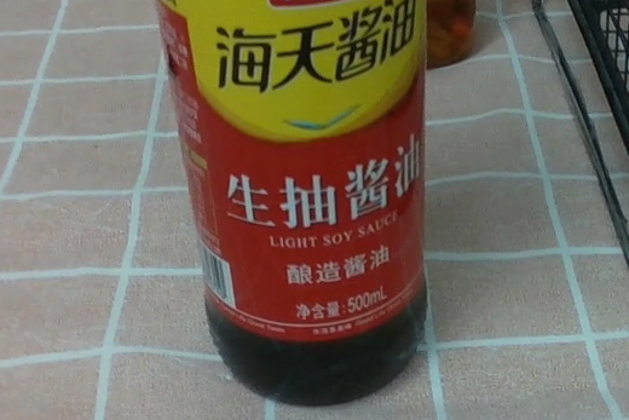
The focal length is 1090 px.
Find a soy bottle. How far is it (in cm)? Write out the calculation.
Position in the image: (294, 109)
Endpoints: (176, 118), (423, 116)
Apparent span = √((423 − 176)² + (118 − 116)²) = 247 px
Real span ≈ 5.6 cm
Depth = focal length × real span / apparent span = 1090 × 5.6 / 247 = 24.7 cm
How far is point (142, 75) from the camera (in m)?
0.444
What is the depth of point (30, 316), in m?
0.339
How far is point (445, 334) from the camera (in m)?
0.333
